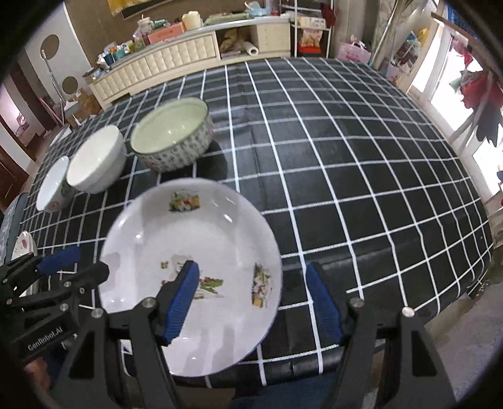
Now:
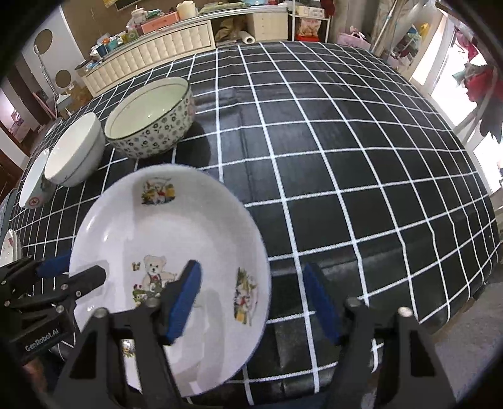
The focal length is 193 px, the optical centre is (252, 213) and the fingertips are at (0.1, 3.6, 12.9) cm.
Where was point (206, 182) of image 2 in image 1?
[228, 194]
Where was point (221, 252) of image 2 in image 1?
[241, 252]
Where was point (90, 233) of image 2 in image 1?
[120, 237]
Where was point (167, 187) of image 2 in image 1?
[193, 197]
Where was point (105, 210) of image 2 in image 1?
[134, 216]
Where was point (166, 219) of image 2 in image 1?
[192, 224]
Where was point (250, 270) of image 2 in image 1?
[265, 265]
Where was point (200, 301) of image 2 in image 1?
[220, 292]
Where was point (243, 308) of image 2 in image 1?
[260, 295]
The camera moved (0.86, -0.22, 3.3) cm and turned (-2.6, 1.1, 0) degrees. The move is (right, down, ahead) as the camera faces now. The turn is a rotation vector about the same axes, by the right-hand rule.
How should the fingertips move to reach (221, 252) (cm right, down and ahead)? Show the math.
Match in image 1: (241, 252)
Lens distortion: small
Without the rotation = (241, 252) rotated by (2.6, -1.1, 0) degrees = (237, 243)
Shift in x = 237 - 221 = 16 px
Pixels from centre = 237 - 252 = -15 px
Depth = (focal length * move right - pixels from centre * move ahead) / shift = (193 * 0.86 - (-15) * 3.3) / 16 = (165.98 - (-49.5)) / 16 = 215.48 / 16 = 13.5 cm
Right of the camera = (x - centre x) * depth / focal length = (221 - 252) * 13.5 / 193 = -2.2 cm
Down from the camera = (y - centre y) * depth / focal length = (252 - 213) * 13.5 / 193 = 2.7 cm
Offset = (right, down, depth) - fingertips = (-2.2, 2.7, 13.5) - (0.1, 3.6, 12.9) = (-2.3, -0.9, 0.6) cm
Is that point where the fingertips would close? maybe
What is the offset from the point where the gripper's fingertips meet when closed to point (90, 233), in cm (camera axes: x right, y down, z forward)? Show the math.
Match in image 1: (120, 237)
Lens distortion: too large to triangulate
Depth by eye ≈ 12.8 cm
Right of the camera ≈ -14.7 cm
Down from the camera ≈ 1.8 cm
Offset = (right, down, depth) - fingertips = (-14.7, 1.8, 12.8) - (0.1, 3.6, 12.9) = (-14.8, -1.8, -0.1) cm
Is that point where the fingertips would close? no
